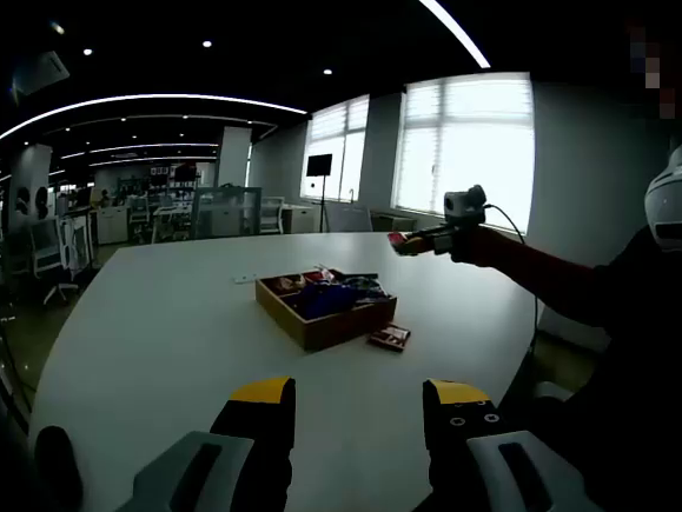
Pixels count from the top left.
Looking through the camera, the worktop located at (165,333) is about 32 centimeters away.
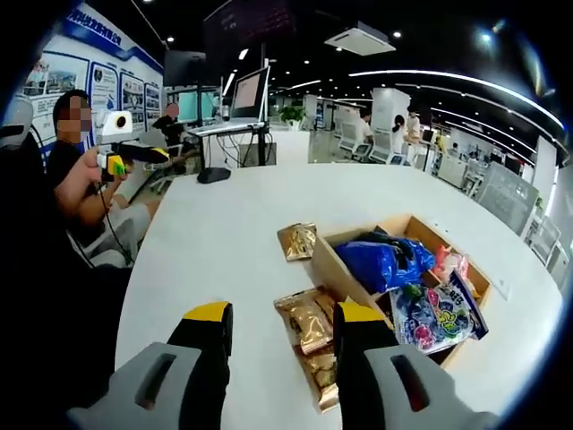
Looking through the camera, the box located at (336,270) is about 19 centimeters away.
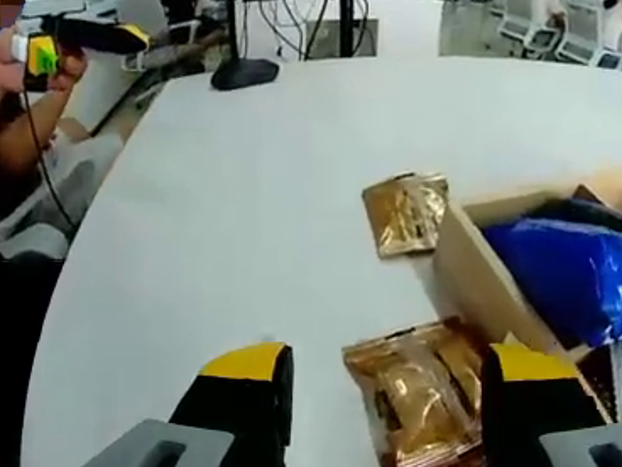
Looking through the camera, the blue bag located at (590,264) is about 9 centimeters away.
